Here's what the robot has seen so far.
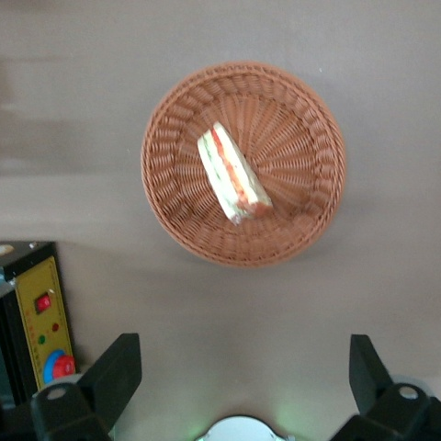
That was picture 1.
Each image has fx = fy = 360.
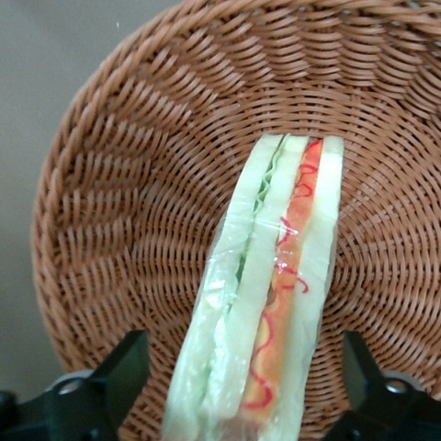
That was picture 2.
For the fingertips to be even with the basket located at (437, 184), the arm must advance 5.7 centimeters.
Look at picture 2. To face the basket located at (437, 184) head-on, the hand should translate 10.9 centimeters to the right and 6.8 centimeters up.
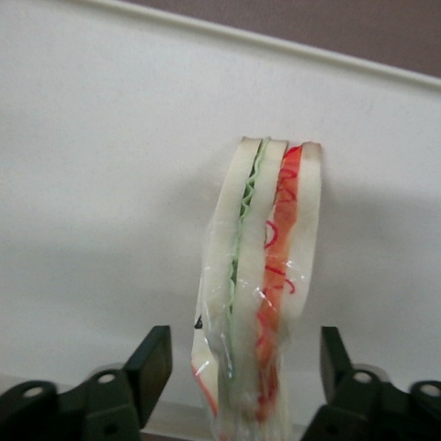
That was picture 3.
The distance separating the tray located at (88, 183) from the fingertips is 13.5 centimeters.
